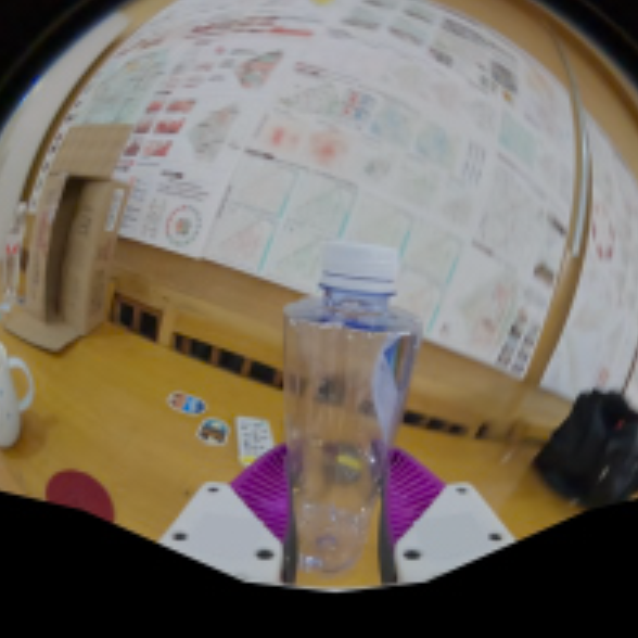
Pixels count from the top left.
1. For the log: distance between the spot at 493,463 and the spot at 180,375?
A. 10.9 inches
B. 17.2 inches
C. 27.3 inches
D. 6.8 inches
C.
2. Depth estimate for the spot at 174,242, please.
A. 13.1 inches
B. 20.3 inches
B.
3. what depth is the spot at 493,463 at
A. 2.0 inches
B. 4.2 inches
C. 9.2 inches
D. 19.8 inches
D.
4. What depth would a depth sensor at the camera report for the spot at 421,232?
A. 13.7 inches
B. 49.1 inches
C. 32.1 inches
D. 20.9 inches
D.
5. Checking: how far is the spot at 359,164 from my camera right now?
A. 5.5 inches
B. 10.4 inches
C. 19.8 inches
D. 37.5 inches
C.
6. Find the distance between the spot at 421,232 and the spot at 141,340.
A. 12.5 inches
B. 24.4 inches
B.
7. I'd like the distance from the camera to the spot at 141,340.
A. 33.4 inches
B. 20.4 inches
B.
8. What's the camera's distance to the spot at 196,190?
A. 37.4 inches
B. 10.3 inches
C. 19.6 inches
C.
